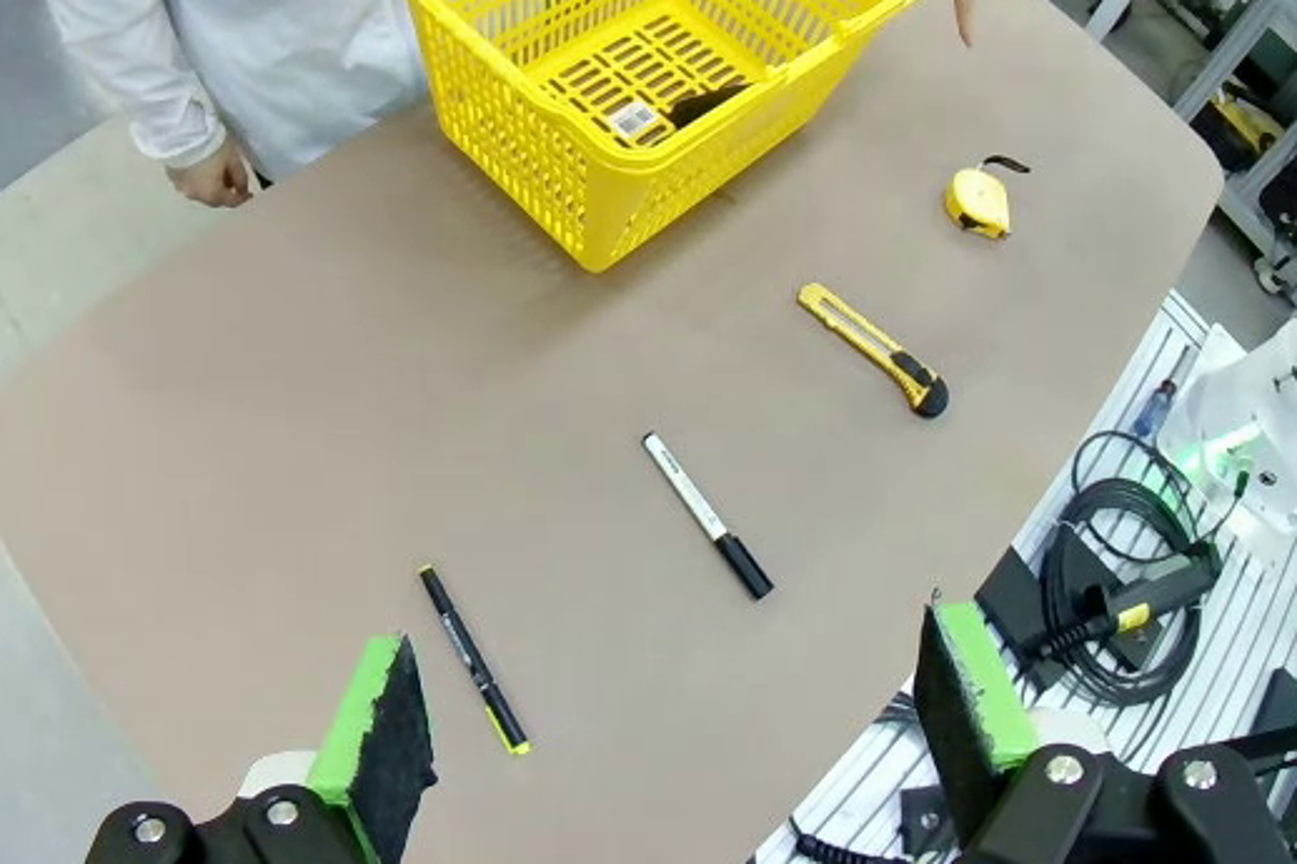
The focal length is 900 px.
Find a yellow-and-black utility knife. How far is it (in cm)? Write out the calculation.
Pixel: (920, 384)
Edges: (811, 283), (943, 409)
Size in pixels = √((943 - 811)² + (409 - 283)²) = 182 px
Real size ≈ 14.6 cm
Distance = focal length · real size / size in pixels = 900 · 14.6 / 182 = 72.2 cm
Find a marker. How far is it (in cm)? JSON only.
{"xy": [732, 547], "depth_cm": 60.6}
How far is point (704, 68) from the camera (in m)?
0.795
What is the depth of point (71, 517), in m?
0.541
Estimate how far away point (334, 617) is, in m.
0.553
